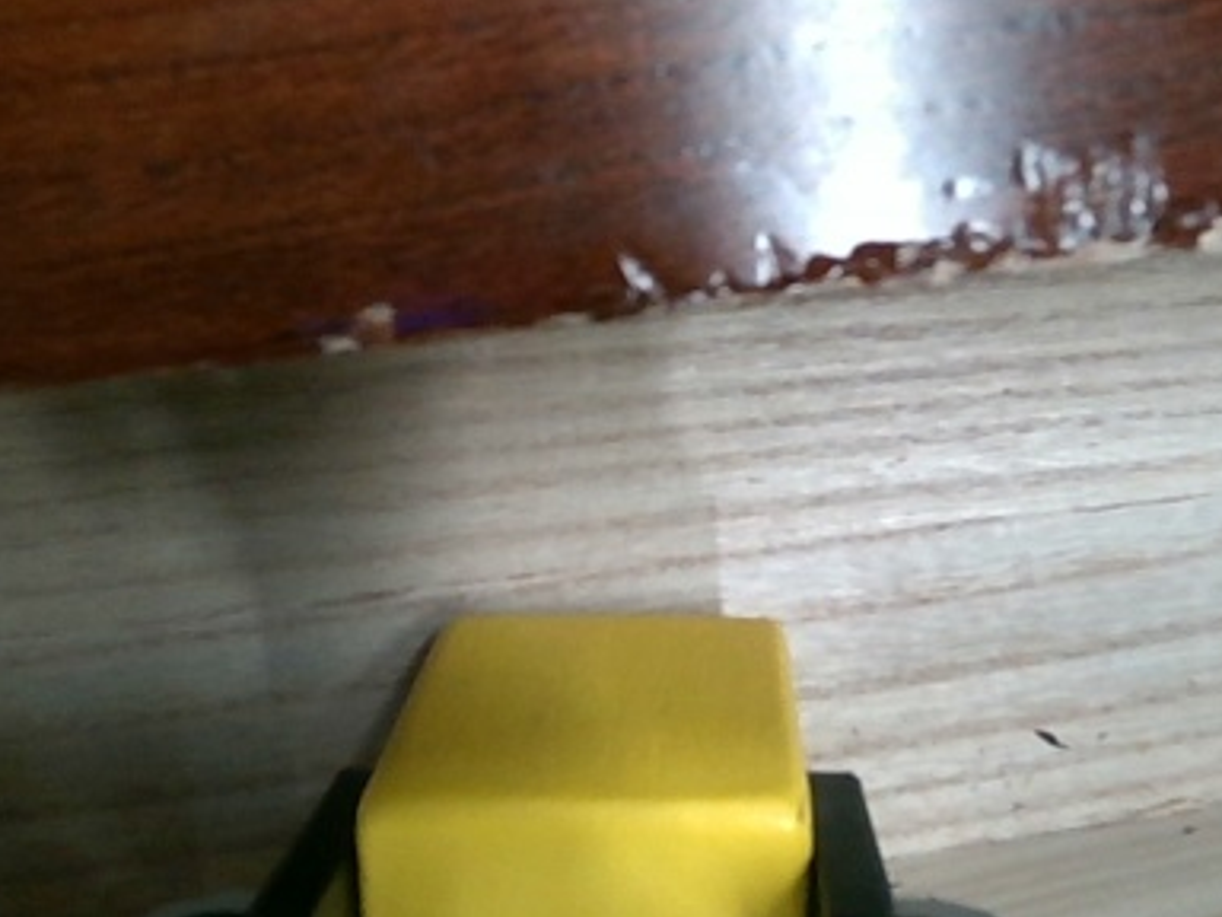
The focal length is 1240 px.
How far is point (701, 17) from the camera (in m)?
0.098
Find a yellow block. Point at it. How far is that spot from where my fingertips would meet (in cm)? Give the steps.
Where the fingertips would meet: at (604, 842), depth ≈ 16.4 cm
Yellow block: at (590, 803), depth ≈ 13.1 cm
Ahead = object depth − fingertip depth = 13.1 − 16.4 = -3.3 cm
Right of the fingertips ≈ 0.1 cm
Down from the fingertips ≈ -1.6 cm
Total distance = √(ahead² + right² + down²) = √((-3.3)² + 0.1² + (-1.6)²) = 3.7 cm
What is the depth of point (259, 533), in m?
0.182
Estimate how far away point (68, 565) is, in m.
0.179
